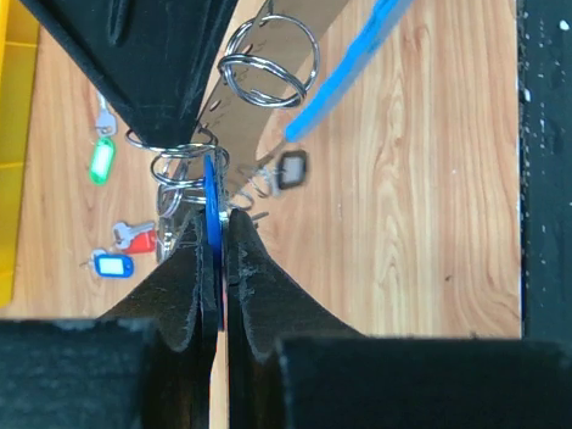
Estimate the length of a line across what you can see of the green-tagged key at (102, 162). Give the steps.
True span ≈ 4.8 cm
Edges: (97, 184), (108, 137)
Span in the image = √((108 - 97)² + (184 - 137)²) = 48 px
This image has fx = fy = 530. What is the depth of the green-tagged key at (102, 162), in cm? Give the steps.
Distance from the camera = focal length × true span / span in the image = 530 × 4.8 / 48 = 53.0 cm
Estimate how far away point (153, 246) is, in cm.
48.0
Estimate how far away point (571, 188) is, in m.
0.313
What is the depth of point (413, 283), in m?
0.367
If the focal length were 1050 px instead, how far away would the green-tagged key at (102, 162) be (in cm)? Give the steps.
Distance from the camera = focal length × true span / span in the image = 1050 × 4.8 / 48 = 105.0 cm
